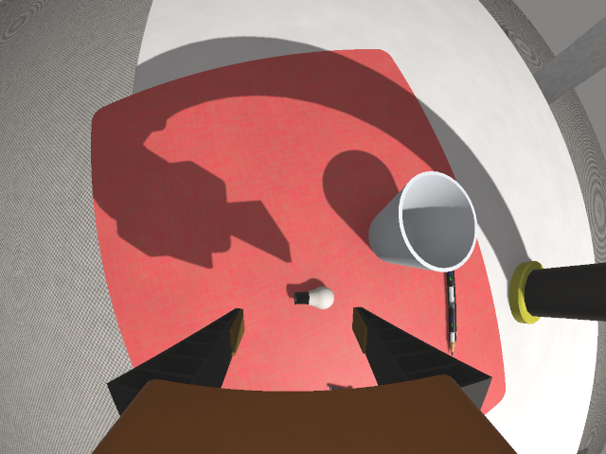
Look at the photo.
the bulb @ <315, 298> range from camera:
22.6 cm.
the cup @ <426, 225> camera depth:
24.8 cm.
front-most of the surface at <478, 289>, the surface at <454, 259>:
The surface at <454, 259>.
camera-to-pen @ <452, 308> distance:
25.5 cm.
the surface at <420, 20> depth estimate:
36.1 cm.
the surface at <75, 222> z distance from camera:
91.8 cm.
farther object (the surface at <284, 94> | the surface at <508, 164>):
The surface at <508, 164>.
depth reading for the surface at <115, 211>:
22.8 cm.
